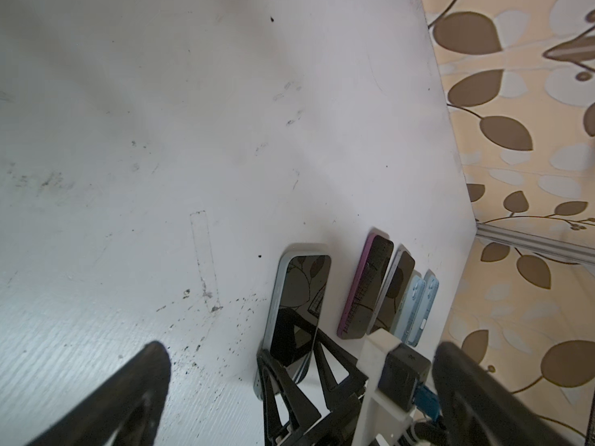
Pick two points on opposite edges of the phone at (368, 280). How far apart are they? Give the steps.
Real size: about 14.7 cm
Edges: (350, 338), (382, 237)
Apparent size = sqrt((382 - 350)^2 + (338 - 237)^2) = 106 px
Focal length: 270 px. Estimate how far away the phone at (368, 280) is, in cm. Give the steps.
Depth = focal length * real size / apparent size = 270 * 14.7 / 106 = 37.4 cm
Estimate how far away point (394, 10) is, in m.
0.334
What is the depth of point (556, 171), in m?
0.556
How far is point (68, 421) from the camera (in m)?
0.062
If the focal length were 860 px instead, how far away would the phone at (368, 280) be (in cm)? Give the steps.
Depth = focal length * real size / apparent size = 860 * 14.7 / 106 = 119.3 cm
